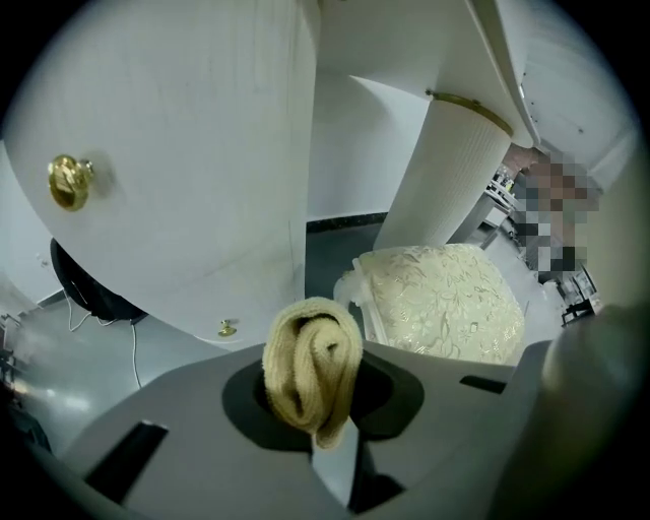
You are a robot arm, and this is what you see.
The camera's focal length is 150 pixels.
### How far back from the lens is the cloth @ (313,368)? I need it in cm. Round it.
That's 5 centimeters.

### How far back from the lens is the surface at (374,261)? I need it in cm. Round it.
That's 22 centimeters.

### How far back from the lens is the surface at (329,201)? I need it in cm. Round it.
That's 73 centimeters.

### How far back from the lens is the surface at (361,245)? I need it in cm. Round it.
That's 83 centimeters.

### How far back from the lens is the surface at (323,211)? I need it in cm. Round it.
That's 76 centimeters.

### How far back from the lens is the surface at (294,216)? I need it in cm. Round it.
That's 17 centimeters.

